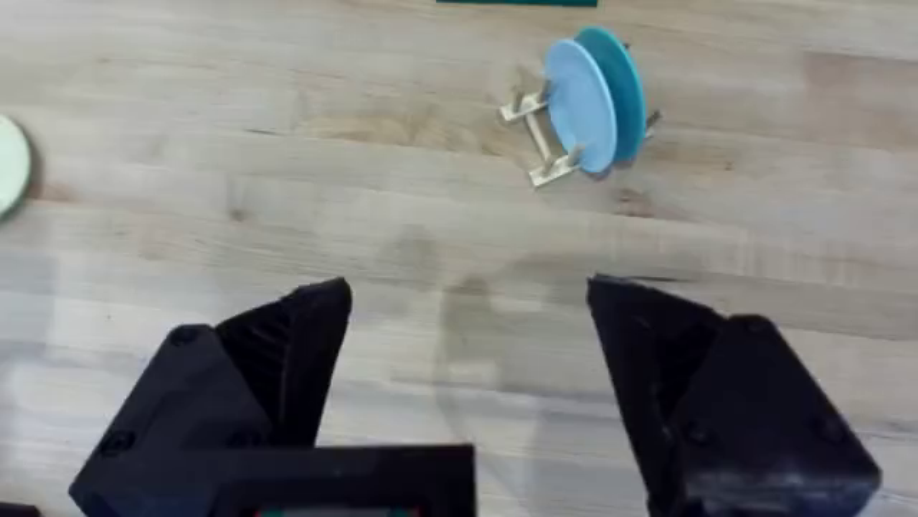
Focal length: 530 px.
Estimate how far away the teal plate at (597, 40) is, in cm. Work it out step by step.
True size ~ 10.2 cm
Edges: (598, 28), (637, 153)
Apparent size = sqrt((637 - 598)**2 + (153 - 28)**2) = 131 px
Depth = focal length * true size / apparent size = 530 * 10.2 / 131 = 41.3 cm
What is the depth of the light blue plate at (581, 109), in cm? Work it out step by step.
True size ~ 11.3 cm
Edges: (567, 39), (594, 172)
Apparent size = sqrt((594 - 567)**2 + (172 - 39)**2) = 136 px
Depth = focal length * true size / apparent size = 530 * 11.3 / 136 = 44.0 cm
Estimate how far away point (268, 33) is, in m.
0.523
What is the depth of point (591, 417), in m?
0.492
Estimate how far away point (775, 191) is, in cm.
50.6
